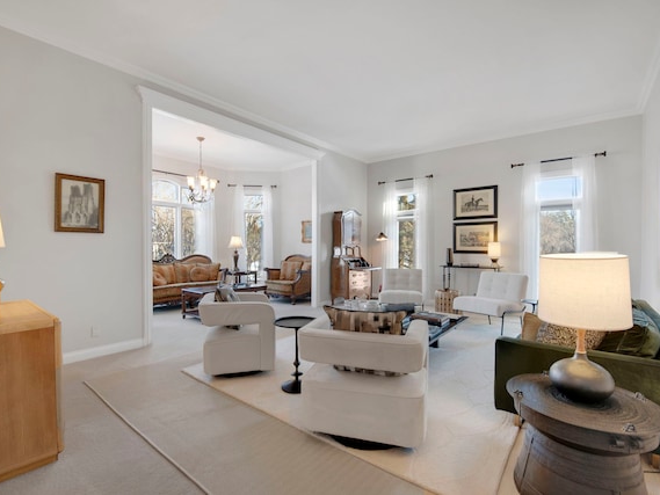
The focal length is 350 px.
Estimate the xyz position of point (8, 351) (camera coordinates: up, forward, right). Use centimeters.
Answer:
(-55, 181, -170)

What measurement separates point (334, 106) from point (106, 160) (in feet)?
9.61

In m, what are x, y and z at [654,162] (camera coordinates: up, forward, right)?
(0.97, 4.02, 3.72)

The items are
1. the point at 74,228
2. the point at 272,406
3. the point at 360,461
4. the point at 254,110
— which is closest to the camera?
the point at 360,461

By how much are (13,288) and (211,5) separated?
9.93ft

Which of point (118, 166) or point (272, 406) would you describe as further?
point (118, 166)

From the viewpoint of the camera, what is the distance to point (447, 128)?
5.78m

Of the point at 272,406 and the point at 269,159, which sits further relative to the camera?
the point at 269,159

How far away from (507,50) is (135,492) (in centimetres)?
453

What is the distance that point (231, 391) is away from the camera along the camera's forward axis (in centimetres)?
282

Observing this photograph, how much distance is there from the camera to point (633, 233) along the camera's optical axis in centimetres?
505

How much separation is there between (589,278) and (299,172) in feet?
24.7

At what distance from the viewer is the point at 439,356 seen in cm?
375

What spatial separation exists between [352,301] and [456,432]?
253cm

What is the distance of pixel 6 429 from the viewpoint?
1781mm

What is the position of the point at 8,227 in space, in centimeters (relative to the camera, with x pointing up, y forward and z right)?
(18, 306, -288)

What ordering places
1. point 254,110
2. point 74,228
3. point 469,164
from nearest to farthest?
point 74,228 < point 254,110 < point 469,164

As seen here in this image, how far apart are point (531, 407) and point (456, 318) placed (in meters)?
2.53

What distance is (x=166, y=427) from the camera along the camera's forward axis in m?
2.28

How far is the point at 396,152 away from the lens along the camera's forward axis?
7.26 m

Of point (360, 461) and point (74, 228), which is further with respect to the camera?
point (74, 228)

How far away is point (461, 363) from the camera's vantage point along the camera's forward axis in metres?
3.55

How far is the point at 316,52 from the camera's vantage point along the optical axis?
3495 millimetres
